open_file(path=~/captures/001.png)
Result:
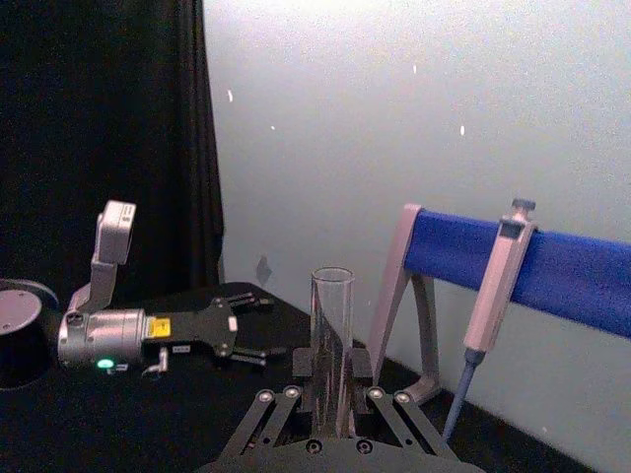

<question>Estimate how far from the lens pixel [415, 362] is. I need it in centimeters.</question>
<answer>~60.1 cm</answer>
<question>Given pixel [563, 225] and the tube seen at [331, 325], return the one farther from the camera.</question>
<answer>pixel [563, 225]</answer>
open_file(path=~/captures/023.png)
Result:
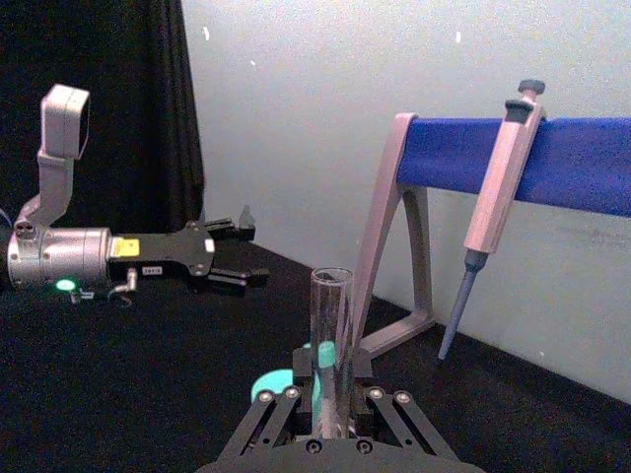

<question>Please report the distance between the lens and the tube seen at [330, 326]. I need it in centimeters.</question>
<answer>~13.9 cm</answer>
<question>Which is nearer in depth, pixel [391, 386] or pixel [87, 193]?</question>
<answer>pixel [391, 386]</answer>
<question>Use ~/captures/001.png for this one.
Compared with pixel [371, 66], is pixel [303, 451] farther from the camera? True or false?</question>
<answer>false</answer>
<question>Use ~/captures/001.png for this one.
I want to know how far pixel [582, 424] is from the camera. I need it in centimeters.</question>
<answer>~42.5 cm</answer>
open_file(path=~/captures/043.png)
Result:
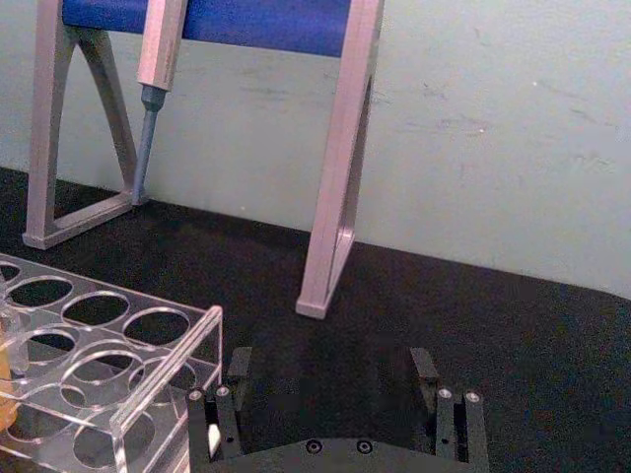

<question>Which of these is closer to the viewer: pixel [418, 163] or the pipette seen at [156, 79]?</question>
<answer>the pipette seen at [156, 79]</answer>
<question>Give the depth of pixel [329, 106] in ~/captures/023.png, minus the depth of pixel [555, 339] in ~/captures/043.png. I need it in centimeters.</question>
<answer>27.5 cm</answer>
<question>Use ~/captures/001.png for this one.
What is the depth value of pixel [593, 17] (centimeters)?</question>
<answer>~37.2 cm</answer>
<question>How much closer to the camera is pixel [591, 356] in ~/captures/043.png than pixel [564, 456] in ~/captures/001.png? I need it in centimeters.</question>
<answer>10.4 cm</answer>
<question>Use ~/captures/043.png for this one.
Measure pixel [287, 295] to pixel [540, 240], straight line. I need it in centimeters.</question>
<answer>~29.8 cm</answer>
